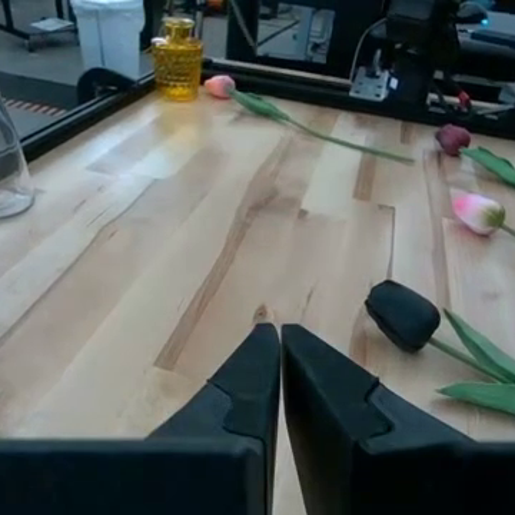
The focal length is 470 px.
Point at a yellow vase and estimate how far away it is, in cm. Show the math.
Pixel: (178, 57)
Endpoints: (153, 59), (202, 59)
Size in pixels = 202 − 153 = 49 px
True size ≈ 6.7 cm
Distance = focal length × true size ÷ size in pixels = 470 × 6.7 ÷ 49 = 64.3 cm
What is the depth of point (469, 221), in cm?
41.7
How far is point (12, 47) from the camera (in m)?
4.032
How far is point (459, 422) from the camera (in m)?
0.253
